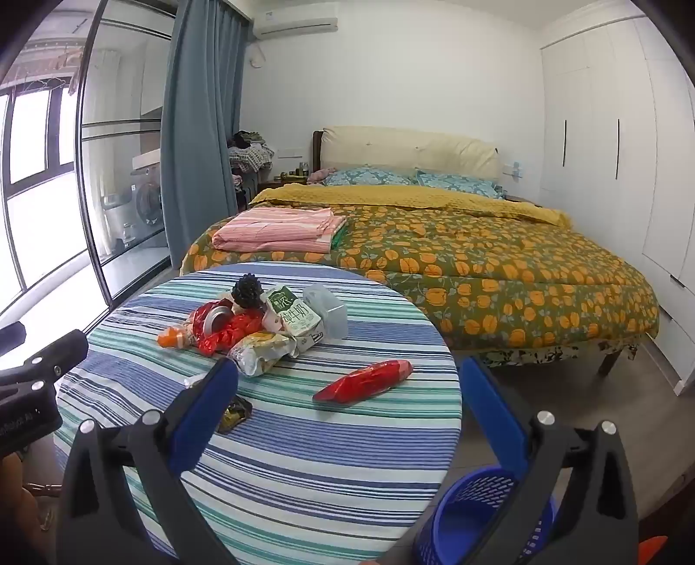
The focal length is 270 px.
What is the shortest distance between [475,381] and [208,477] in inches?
10.34

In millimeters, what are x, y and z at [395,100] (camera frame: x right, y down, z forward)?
(449, -1749, 2021)

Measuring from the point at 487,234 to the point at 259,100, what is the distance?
2.536 metres

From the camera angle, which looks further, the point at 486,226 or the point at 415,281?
the point at 486,226

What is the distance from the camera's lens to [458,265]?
2.112ft

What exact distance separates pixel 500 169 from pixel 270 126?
7.670ft

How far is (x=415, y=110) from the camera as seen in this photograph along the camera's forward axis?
2.043m

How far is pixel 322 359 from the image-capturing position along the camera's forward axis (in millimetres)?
365

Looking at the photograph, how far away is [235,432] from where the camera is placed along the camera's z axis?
0.247 m

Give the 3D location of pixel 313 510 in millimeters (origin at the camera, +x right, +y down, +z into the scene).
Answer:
(-30, 200, 176)

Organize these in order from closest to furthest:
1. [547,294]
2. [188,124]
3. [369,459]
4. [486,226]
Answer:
[369,459]
[547,294]
[486,226]
[188,124]

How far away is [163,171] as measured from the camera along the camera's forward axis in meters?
1.377

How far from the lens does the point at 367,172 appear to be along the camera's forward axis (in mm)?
2024

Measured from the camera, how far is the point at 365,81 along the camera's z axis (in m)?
1.968

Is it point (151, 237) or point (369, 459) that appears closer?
point (369, 459)

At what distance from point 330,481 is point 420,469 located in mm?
89

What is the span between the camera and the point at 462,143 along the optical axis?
2029mm

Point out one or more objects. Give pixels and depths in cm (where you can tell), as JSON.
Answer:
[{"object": "clear plastic box", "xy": [328, 311]}, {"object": "striped cloth", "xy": [303, 456], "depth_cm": 23.0}, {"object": "red wrapper", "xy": [365, 381], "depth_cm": 30.2}, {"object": "white wardrobe", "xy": [608, 152]}, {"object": "orange-patterned quilt", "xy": [478, 270], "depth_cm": 63.3}, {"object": "blue perforated waste basket", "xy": [478, 517]}]
